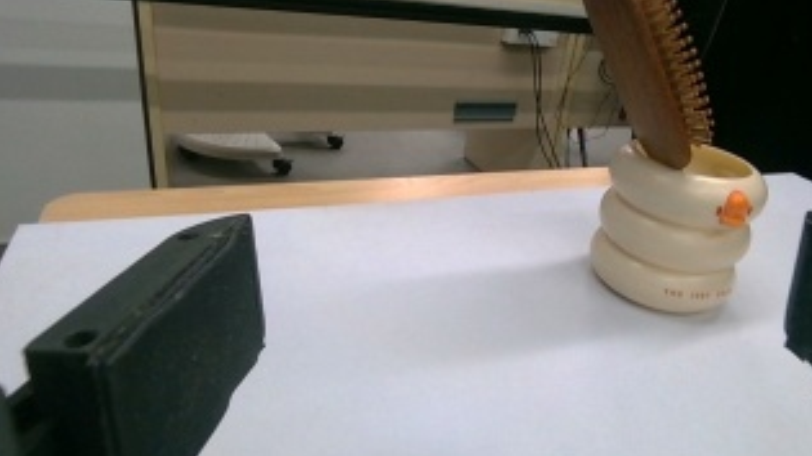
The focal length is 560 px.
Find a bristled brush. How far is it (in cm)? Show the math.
Position in the image: (640, 32)
Edges: (614, 79), (691, 48)
Span in the image = √((691 − 614)² + (79 − 48)²) = 83 px
True span ≈ 4.6 cm
Depth = focal length × true span ÷ span in the image = 560 × 4.6 ÷ 83 = 31.0 cm
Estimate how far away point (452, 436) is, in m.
0.261
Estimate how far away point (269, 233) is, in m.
0.407
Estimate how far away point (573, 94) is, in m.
1.795
